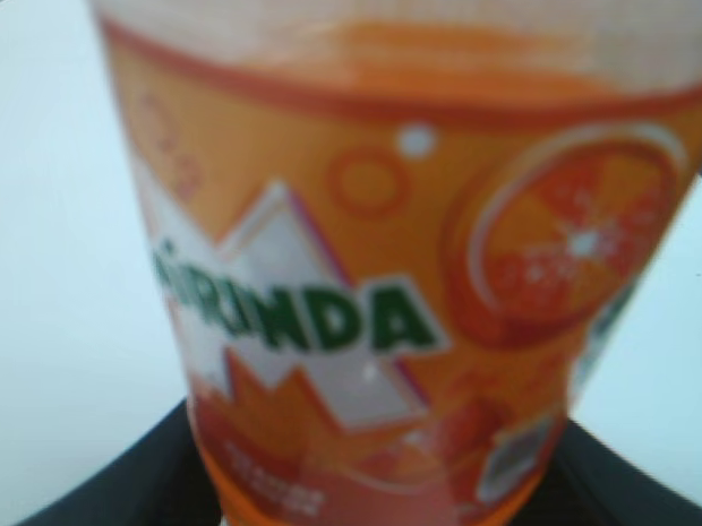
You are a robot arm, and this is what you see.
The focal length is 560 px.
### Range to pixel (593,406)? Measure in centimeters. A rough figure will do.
22 centimeters

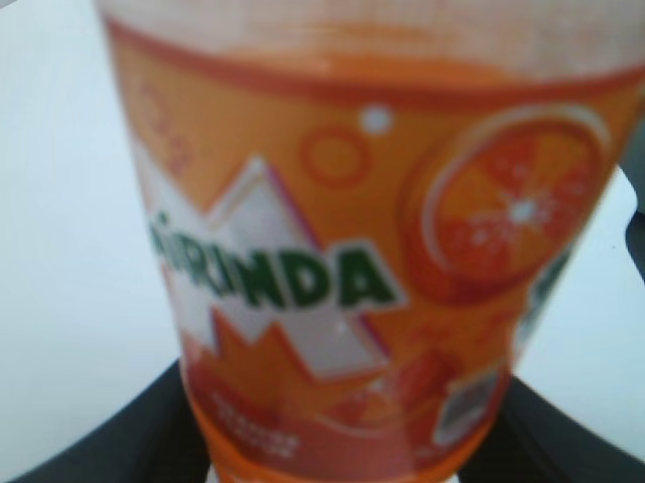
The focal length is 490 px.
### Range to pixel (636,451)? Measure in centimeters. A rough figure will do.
19 centimeters

